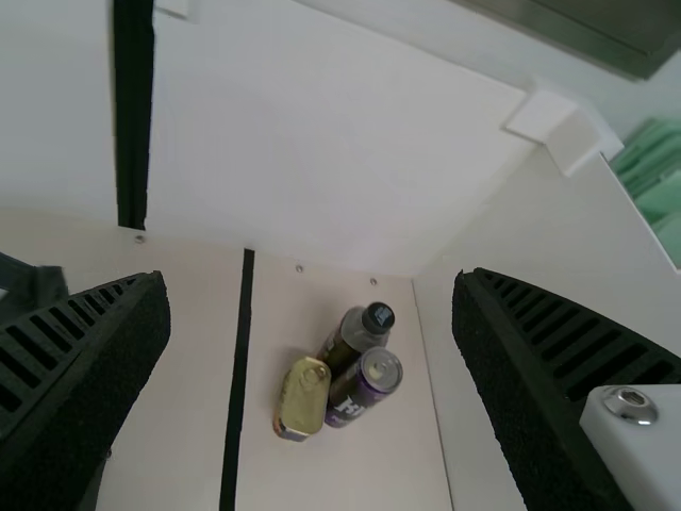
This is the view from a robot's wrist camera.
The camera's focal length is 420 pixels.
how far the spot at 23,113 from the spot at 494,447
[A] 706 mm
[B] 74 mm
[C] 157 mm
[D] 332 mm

A

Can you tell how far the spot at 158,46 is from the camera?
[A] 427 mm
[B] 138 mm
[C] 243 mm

A

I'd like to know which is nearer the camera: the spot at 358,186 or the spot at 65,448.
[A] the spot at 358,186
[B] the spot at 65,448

B

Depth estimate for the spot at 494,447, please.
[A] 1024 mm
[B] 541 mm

B

